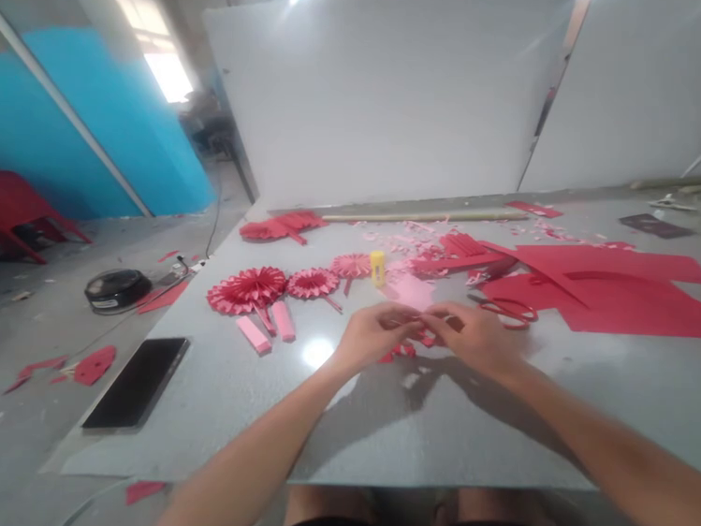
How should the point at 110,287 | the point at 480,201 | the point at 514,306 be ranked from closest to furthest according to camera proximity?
the point at 514,306 < the point at 480,201 < the point at 110,287

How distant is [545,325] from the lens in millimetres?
477

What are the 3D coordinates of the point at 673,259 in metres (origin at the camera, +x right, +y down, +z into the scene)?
(0.644, -0.010, 0.615)

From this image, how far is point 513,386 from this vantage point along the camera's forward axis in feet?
1.064

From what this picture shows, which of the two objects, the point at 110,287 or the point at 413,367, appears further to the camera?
the point at 110,287

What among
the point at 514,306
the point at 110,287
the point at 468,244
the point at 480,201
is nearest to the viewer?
the point at 514,306

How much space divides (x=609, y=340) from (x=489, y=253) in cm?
28.1

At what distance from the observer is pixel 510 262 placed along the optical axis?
61.7 centimetres

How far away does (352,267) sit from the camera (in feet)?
2.098

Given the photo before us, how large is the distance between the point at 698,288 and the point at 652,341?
0.205m

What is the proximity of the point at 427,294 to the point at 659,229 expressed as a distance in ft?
2.062

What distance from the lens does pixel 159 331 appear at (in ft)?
1.707

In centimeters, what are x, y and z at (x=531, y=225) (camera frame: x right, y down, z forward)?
(46.3, -12.9, 77.6)

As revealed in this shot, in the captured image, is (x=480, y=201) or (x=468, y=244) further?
(x=480, y=201)

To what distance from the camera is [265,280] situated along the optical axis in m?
0.584

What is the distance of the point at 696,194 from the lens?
2.885ft

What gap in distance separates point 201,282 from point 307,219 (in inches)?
15.27

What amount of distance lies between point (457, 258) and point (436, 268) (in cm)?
6.8

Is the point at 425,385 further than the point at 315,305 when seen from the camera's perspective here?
No

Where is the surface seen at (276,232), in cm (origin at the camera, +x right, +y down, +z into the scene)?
(-20.6, -11.5, 82.2)

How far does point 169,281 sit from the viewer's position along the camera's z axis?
6.855 feet

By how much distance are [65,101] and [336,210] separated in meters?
3.166

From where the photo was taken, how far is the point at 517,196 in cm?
94.8
